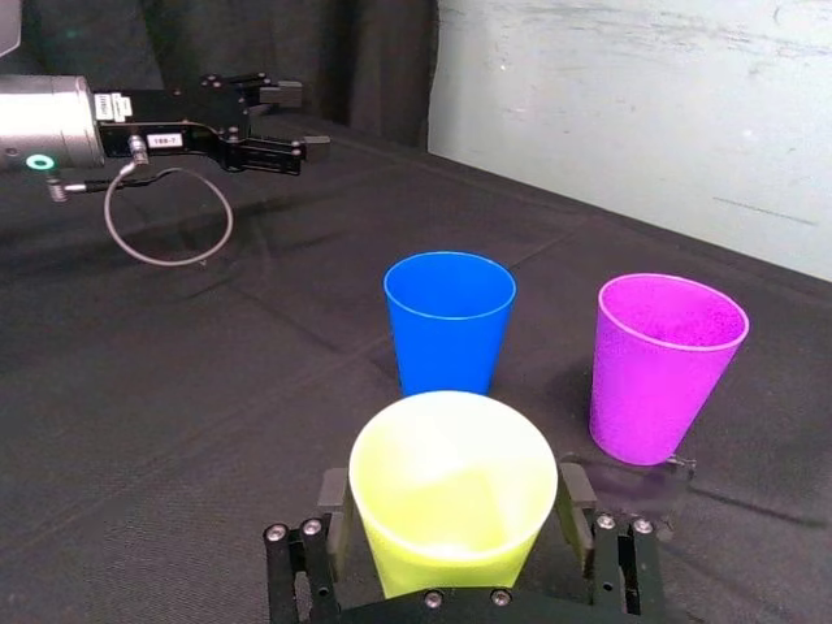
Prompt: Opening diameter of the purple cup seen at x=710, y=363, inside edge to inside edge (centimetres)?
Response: roughly 6.0 cm

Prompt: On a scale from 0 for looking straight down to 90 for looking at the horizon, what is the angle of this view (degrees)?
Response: roughly 56 degrees

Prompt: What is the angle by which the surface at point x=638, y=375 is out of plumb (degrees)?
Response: roughly 7 degrees

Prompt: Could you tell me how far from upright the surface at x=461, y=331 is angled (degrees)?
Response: roughly 7 degrees

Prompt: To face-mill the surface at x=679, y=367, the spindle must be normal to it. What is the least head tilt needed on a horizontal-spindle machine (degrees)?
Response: roughly 7 degrees

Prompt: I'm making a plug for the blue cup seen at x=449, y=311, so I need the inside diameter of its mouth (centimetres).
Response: roughly 6.3 cm

